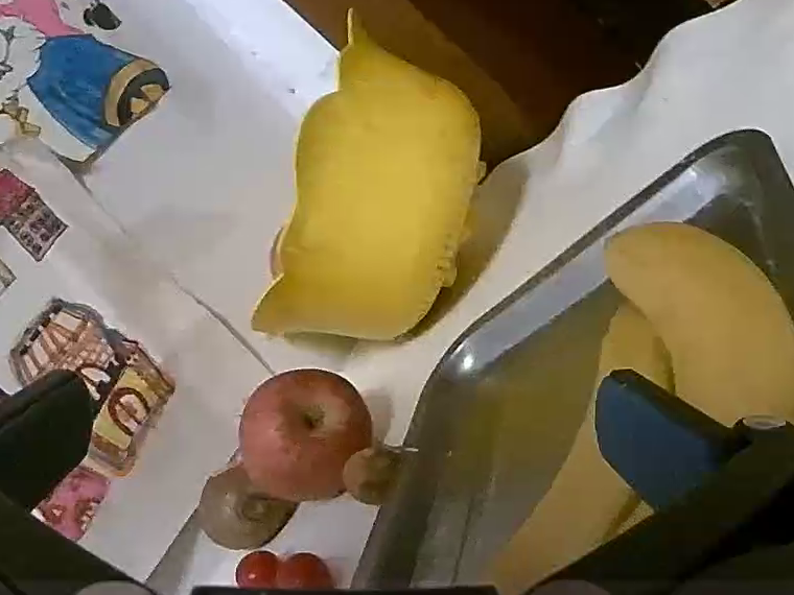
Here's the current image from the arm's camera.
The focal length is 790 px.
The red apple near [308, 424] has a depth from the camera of 38.8 cm.
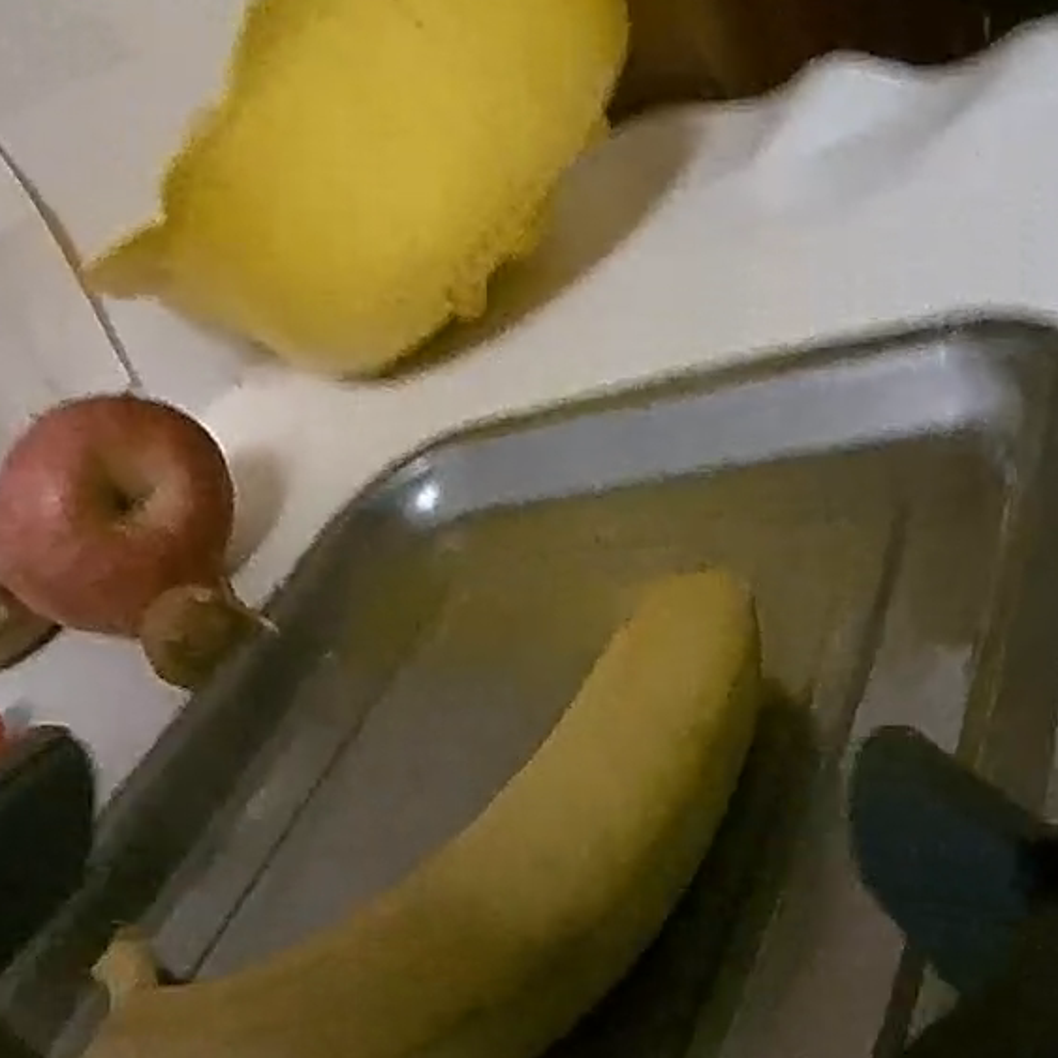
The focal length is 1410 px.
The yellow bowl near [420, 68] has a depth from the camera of 39.0 cm.
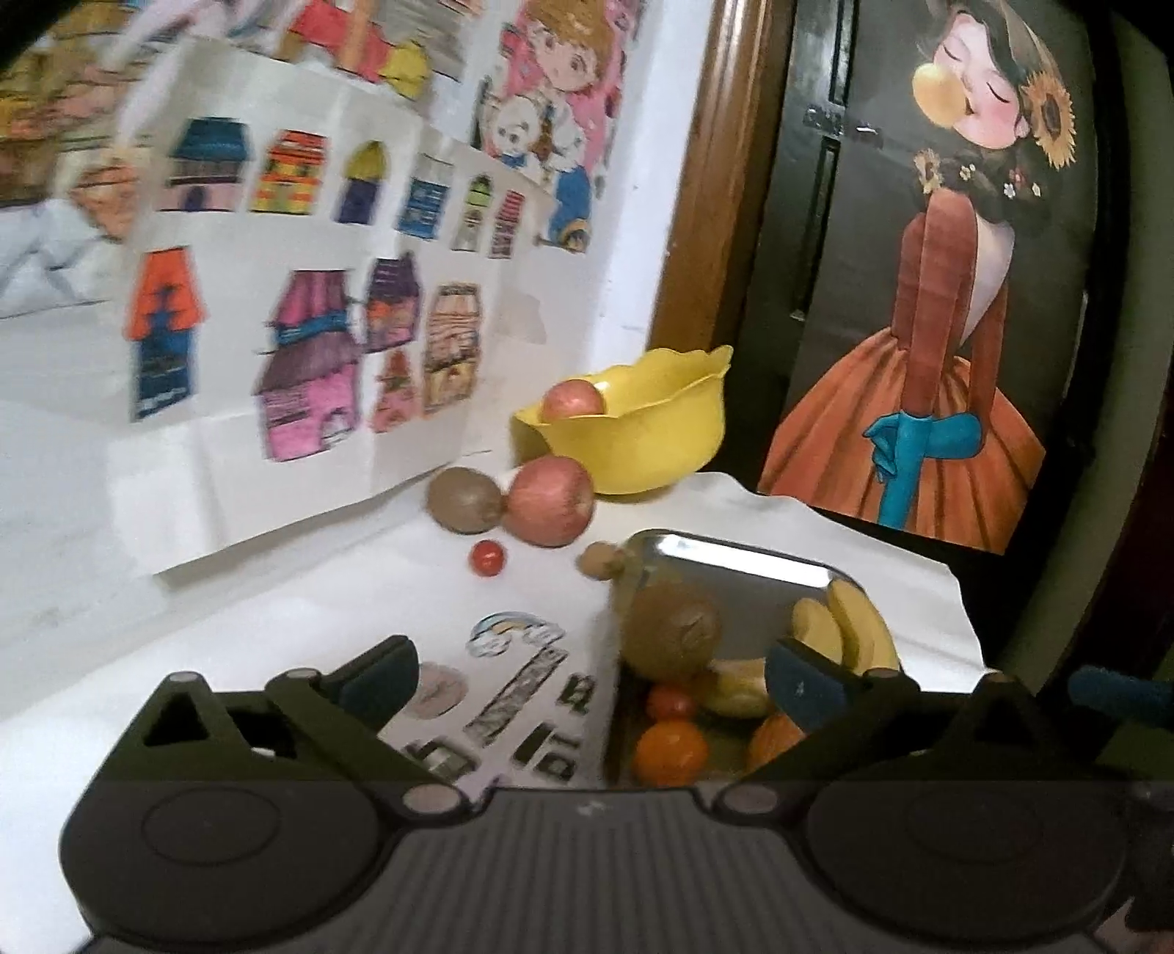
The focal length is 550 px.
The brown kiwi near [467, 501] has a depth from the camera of 40.2 cm.
